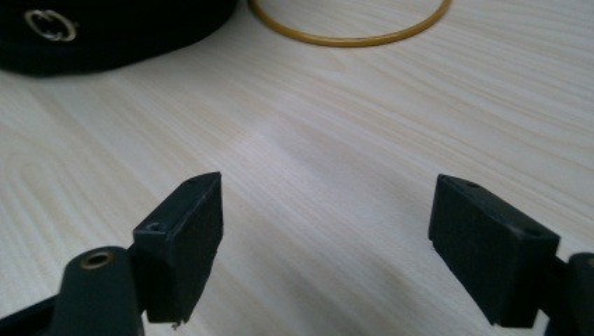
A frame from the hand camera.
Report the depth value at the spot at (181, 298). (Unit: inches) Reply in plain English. Relative to the camera, the spot at (181, 298) sits at a depth of 2.6 inches.
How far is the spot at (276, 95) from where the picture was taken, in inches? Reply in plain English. Looking through the camera, the spot at (276, 95) is about 7.2 inches away.
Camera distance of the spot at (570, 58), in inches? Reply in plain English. From the lens, the spot at (570, 58) is about 7.3 inches away.
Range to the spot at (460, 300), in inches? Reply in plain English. The camera's distance to the spot at (460, 300) comes out to 4.5 inches.
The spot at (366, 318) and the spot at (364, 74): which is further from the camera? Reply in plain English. As for the spot at (366, 318) and the spot at (364, 74), the farther away is the spot at (364, 74).
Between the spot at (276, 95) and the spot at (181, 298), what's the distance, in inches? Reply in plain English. Straight-line distance, the spot at (276, 95) to the spot at (181, 298): 5.4 inches.
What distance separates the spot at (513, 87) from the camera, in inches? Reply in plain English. The spot at (513, 87) appears at a camera distance of 6.9 inches.
